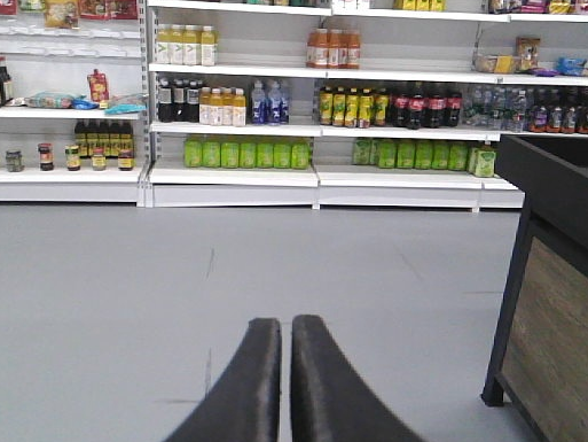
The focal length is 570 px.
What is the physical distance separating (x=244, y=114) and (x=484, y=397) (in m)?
1.864

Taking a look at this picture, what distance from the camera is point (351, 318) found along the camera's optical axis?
6.651ft

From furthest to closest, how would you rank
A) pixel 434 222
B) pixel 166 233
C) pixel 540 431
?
1. pixel 434 222
2. pixel 166 233
3. pixel 540 431

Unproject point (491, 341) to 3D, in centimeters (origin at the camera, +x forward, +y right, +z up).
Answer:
(193.0, 65.8, -40.3)

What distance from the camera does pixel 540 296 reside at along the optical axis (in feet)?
4.449

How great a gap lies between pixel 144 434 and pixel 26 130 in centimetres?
222.8

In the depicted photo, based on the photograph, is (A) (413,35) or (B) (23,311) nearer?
(B) (23,311)

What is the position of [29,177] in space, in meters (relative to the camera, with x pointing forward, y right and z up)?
(2.858, -1.341, 0.221)

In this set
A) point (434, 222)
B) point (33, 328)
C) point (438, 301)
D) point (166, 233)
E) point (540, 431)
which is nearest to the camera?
point (540, 431)

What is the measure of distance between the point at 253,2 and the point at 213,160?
837 mm

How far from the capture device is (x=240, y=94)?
2.914m

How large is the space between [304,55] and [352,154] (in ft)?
2.031

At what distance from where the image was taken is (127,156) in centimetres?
298.5

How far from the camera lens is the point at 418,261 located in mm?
2519

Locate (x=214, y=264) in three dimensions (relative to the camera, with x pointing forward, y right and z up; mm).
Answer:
(2373, -334, -183)

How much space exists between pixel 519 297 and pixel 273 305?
35.64 inches

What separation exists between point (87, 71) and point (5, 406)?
2065 millimetres

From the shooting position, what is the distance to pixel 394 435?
7.6cm

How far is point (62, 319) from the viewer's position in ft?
6.276

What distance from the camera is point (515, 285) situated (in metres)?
1.476

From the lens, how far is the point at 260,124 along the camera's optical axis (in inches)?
118.78

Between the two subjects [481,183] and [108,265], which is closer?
[108,265]

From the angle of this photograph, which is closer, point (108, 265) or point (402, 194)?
point (108, 265)
